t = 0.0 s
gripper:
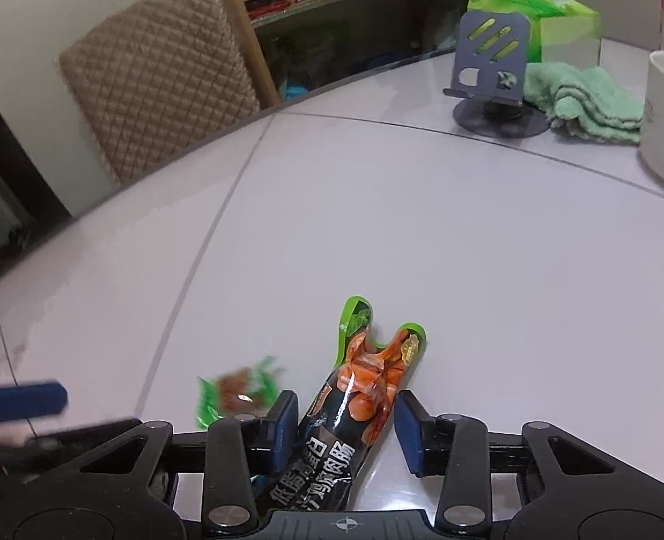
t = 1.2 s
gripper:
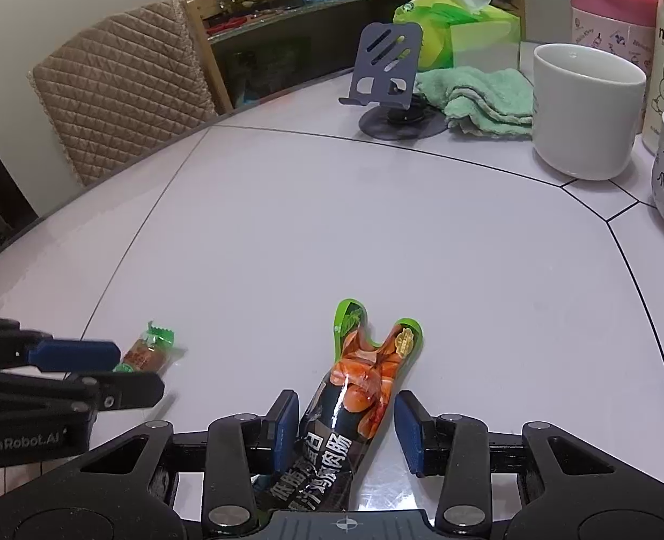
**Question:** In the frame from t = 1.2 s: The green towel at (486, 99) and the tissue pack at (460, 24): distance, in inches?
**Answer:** 4.8 inches

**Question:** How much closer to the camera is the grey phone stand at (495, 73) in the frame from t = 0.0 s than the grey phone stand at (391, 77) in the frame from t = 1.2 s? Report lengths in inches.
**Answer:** 1.6 inches

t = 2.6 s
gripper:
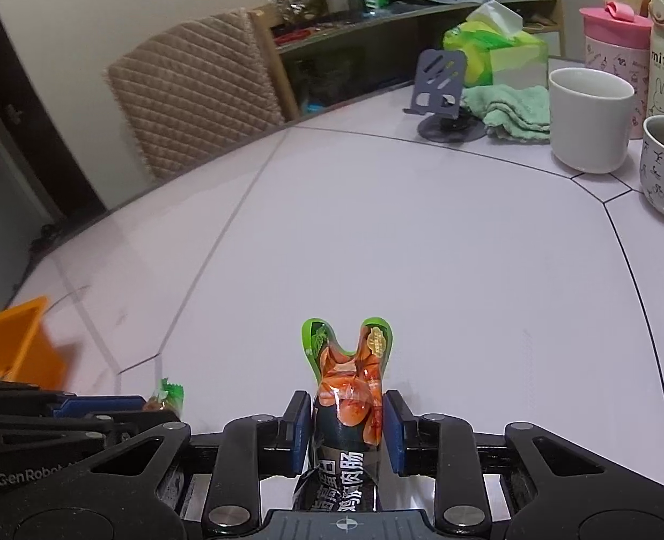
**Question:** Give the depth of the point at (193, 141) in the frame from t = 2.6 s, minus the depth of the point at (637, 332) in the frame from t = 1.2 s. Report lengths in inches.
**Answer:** 36.1 inches

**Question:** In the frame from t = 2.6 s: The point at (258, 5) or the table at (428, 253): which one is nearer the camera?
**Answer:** The table at (428, 253)

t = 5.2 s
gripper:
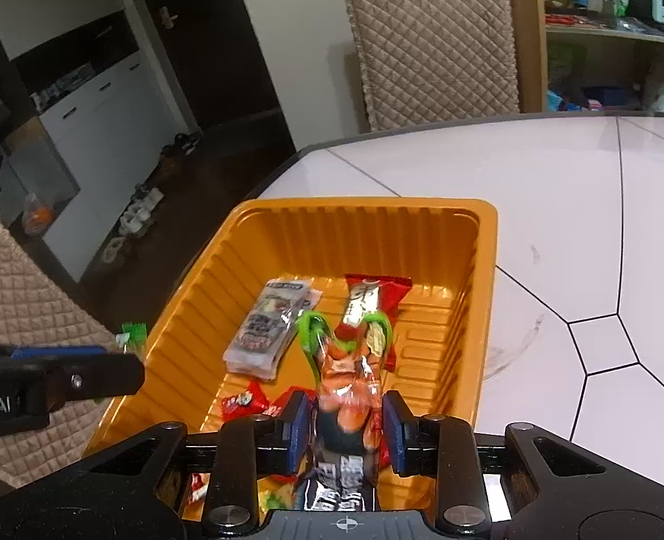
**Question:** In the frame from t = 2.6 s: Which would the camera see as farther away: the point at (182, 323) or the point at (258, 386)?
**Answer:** The point at (182, 323)

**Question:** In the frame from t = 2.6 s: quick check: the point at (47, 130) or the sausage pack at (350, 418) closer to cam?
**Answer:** The sausage pack at (350, 418)

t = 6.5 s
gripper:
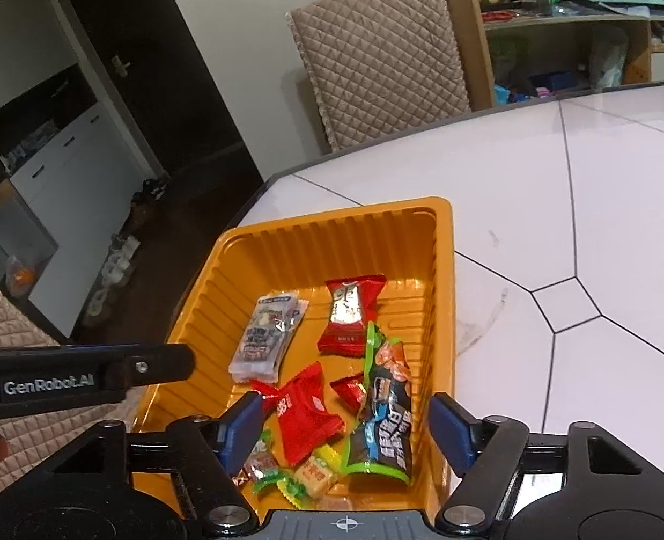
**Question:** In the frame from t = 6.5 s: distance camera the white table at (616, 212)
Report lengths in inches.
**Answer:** 12.9 inches

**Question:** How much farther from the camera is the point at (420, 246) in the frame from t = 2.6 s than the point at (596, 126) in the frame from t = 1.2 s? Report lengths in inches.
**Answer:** 4.1 inches

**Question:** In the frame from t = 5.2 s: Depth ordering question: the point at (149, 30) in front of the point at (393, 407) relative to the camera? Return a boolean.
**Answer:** False

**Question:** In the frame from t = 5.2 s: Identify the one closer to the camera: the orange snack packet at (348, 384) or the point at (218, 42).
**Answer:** The orange snack packet at (348, 384)

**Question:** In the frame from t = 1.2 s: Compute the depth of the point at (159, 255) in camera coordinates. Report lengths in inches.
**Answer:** 11.6 inches

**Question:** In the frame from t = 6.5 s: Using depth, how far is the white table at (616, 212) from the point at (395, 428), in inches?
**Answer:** 12.2 inches

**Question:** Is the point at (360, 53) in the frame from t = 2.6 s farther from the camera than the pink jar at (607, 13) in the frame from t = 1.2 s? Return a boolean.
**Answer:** True

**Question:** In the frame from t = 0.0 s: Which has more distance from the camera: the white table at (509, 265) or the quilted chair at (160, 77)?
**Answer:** The quilted chair

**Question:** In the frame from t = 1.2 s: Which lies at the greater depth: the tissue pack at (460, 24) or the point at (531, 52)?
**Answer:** The point at (531, 52)

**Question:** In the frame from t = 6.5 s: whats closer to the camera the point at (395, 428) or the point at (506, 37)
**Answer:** The point at (395, 428)

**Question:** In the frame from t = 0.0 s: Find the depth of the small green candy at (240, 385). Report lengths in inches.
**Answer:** 7.8 inches

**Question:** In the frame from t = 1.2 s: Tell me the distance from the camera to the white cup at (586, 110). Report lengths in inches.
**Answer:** 8.1 inches

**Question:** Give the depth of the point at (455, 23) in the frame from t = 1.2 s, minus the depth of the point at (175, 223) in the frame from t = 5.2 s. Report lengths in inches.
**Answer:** -68.1 inches

